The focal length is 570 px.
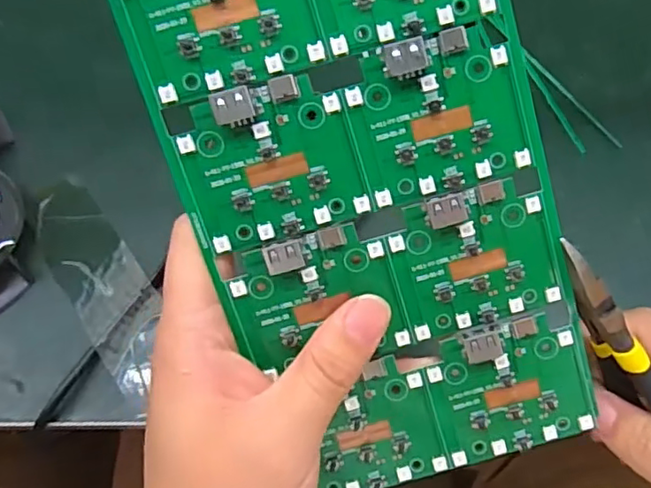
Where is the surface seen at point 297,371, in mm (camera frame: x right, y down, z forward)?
(-9, 43, 204)

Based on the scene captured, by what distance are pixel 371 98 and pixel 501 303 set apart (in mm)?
91

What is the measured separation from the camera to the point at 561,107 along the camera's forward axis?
40.3 centimetres

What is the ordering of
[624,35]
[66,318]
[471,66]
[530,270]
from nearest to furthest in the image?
[471,66]
[530,270]
[66,318]
[624,35]

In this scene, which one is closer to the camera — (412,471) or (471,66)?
(471,66)

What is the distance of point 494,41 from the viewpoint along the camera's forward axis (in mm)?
182

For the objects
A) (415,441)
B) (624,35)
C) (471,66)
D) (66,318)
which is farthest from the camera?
(624,35)

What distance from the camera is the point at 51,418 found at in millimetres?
351

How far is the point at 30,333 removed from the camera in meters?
0.375

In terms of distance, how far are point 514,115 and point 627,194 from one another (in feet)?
0.761

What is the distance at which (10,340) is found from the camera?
0.375m

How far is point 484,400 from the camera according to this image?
22.2cm

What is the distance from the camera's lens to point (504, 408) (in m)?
0.222

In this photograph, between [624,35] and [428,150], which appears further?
[624,35]

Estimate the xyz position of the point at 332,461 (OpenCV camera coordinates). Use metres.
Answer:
(0.004, 0.083, 0.232)

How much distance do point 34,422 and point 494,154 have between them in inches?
11.58

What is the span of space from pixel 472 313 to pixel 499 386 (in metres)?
0.031

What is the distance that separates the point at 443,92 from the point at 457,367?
0.103m

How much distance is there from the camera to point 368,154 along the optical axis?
7.74 inches

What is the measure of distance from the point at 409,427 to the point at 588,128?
0.279 m

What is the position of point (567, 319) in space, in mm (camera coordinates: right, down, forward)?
(92, 29, 212)

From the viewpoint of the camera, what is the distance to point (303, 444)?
0.198m

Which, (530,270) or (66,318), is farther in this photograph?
(66,318)
